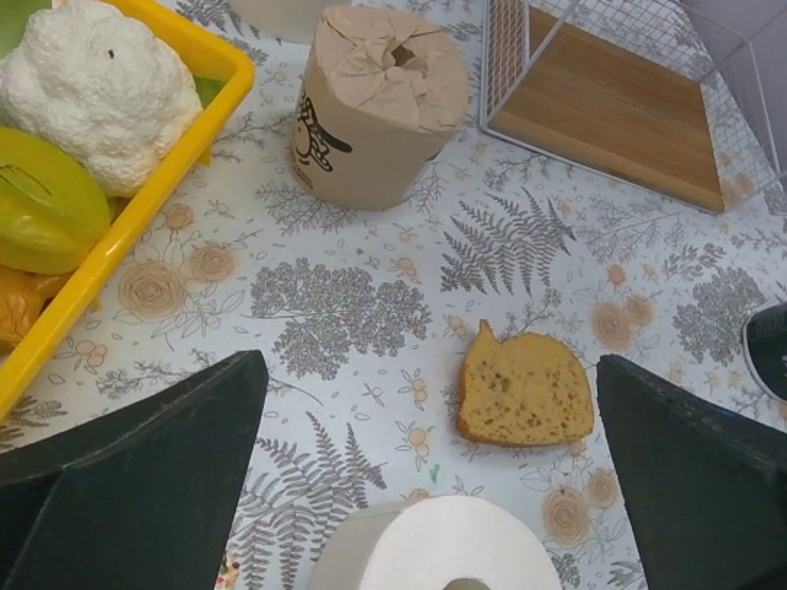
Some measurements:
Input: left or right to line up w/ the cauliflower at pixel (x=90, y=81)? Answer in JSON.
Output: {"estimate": "left"}
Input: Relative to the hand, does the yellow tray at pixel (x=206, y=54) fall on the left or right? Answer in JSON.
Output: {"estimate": "left"}
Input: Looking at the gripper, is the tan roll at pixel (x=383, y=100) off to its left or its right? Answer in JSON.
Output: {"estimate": "left"}
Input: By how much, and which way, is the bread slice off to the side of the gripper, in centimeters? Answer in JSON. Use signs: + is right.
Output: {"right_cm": 6.6}
